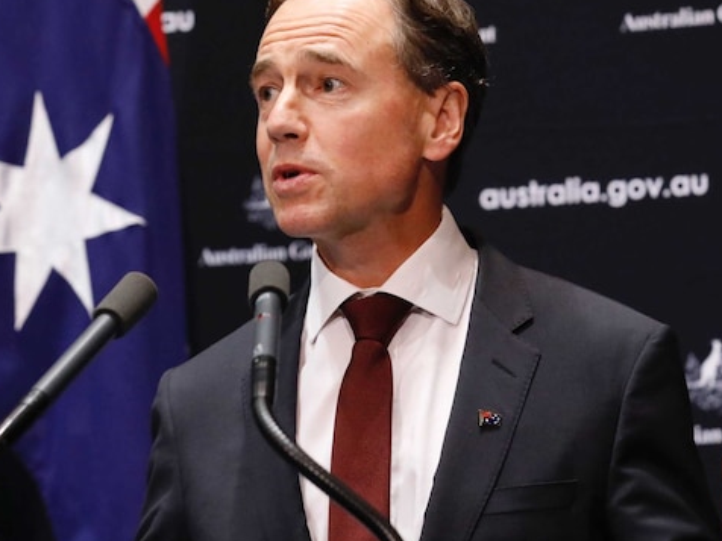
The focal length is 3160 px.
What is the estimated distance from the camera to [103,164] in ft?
24.5

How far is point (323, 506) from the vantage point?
15.3 feet

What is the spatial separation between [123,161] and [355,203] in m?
2.57

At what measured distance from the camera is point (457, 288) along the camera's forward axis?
502cm

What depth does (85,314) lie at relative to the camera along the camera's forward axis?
7457 mm

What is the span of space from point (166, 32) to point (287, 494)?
12.7ft

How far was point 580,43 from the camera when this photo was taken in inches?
307

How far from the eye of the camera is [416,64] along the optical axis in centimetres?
519

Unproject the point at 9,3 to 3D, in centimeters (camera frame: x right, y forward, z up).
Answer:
(-86, 770, 65)

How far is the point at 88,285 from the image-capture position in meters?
7.43

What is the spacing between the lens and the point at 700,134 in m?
7.58

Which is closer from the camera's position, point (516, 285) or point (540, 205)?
point (516, 285)

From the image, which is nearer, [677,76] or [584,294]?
[584,294]

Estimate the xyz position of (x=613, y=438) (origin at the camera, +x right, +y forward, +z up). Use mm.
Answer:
(363, 4552, -242)

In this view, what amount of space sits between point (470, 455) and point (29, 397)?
3.40ft

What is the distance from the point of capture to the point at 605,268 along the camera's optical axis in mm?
7706

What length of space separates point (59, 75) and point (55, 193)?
29 cm

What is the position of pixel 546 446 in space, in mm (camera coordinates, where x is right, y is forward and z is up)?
(264, 4511, -251)

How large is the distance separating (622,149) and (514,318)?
2916mm

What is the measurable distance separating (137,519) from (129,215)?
716 millimetres

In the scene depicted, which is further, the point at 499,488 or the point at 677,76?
the point at 677,76
